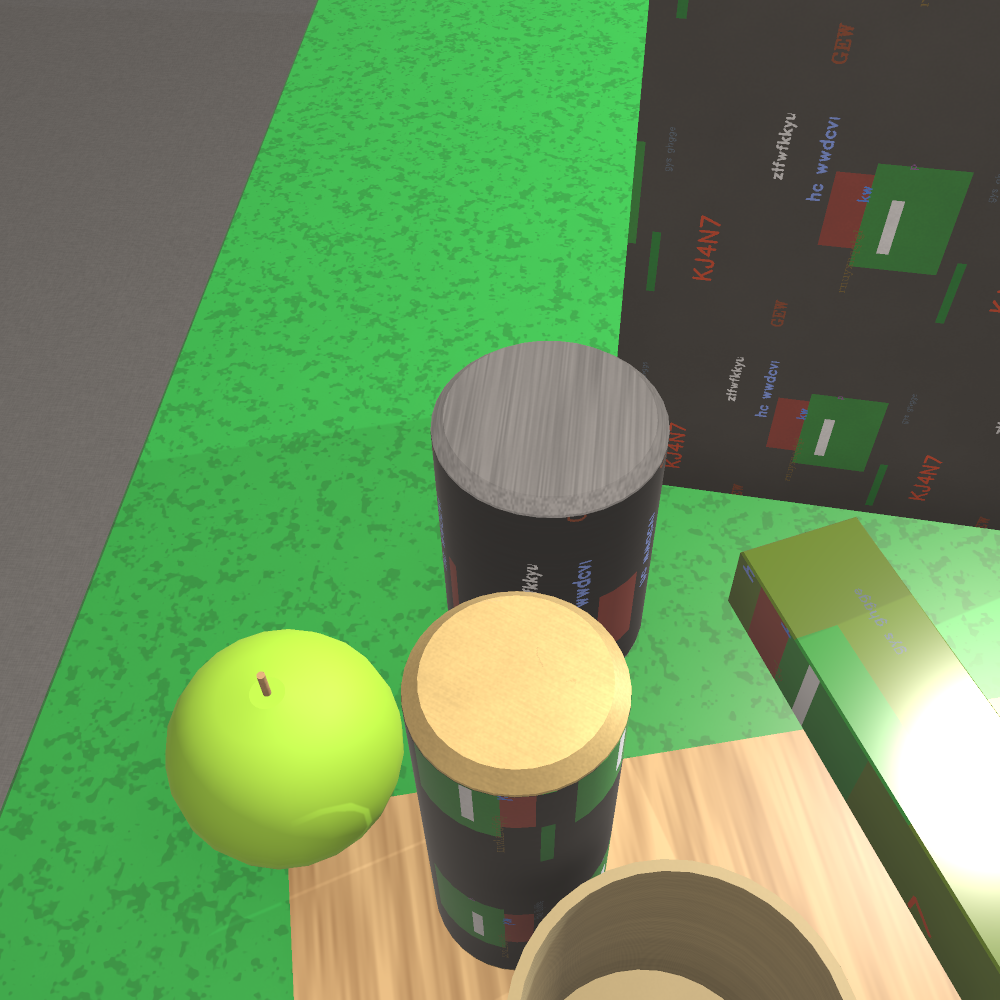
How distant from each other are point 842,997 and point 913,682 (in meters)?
0.136

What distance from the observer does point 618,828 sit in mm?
363

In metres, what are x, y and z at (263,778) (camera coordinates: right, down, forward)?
(-0.067, 0.079, 0.310)

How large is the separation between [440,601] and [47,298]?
1.458 metres

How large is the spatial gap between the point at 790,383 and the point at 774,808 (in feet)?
0.497

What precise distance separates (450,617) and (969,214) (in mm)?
209

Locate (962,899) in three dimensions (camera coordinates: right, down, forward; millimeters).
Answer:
(133, 115, 314)

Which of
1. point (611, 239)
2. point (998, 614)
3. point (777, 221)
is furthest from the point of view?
point (611, 239)

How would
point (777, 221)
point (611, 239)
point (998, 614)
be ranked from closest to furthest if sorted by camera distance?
point (777, 221)
point (998, 614)
point (611, 239)

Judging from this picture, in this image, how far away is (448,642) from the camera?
0.832 feet

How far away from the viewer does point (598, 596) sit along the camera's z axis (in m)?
0.352

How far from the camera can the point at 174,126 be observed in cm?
196.8

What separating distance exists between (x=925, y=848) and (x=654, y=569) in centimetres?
14.7

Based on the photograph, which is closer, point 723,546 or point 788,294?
point 788,294

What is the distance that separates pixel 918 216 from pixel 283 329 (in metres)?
0.300

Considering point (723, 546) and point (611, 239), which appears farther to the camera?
point (611, 239)

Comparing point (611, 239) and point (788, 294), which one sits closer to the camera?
point (788, 294)

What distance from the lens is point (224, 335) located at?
20.60 inches

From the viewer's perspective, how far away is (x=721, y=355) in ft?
1.303

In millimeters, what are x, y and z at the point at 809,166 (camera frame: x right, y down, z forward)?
(95, -102, 332)

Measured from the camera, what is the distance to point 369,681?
1.105ft

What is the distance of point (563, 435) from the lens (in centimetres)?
32.9

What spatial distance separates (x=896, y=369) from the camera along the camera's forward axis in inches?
15.22
